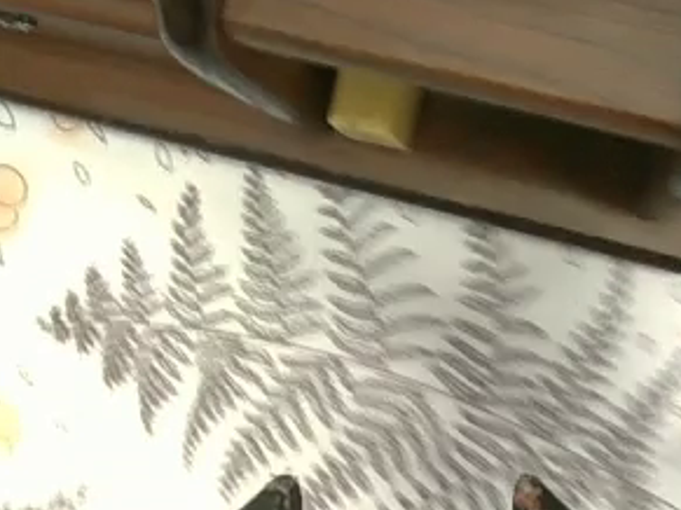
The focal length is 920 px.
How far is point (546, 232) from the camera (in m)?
0.204
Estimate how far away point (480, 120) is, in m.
0.194
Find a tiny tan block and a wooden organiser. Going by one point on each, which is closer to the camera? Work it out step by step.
Tiny tan block: at (373, 108), depth ~ 17.7 cm
Wooden organiser: at (595, 69), depth ~ 12.2 cm
Comparison: 12.2 < 17.7
Answer: wooden organiser
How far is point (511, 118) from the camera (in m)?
0.193
